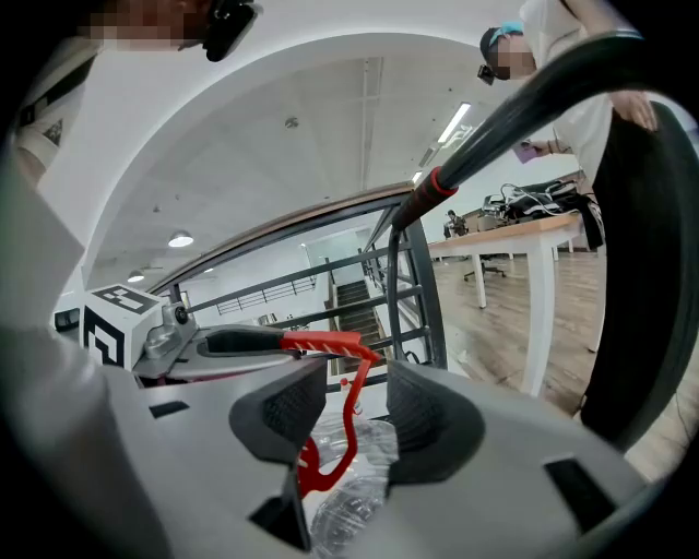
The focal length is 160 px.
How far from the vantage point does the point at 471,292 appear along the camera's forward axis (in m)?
2.04

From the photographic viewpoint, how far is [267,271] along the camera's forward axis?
6.87 m

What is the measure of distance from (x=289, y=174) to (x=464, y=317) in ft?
16.38

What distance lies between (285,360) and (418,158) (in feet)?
19.75

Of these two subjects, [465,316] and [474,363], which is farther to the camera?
[465,316]

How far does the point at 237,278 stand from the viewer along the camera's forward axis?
6.73 meters

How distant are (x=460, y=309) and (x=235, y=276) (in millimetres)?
8387

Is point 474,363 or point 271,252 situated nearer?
point 474,363

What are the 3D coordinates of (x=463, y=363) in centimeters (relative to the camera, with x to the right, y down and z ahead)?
(70.9, 53.4, 88.4)

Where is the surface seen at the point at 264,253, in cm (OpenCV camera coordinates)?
(-394.9, -117.7, 679.4)

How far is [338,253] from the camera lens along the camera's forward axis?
719.9 cm

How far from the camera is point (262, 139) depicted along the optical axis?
242.9 cm

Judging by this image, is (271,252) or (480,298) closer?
(480,298)

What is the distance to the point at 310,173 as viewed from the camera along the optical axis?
13.625 feet

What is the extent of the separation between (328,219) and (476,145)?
1.863 ft

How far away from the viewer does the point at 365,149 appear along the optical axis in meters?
3.42

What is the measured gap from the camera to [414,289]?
63.5 cm
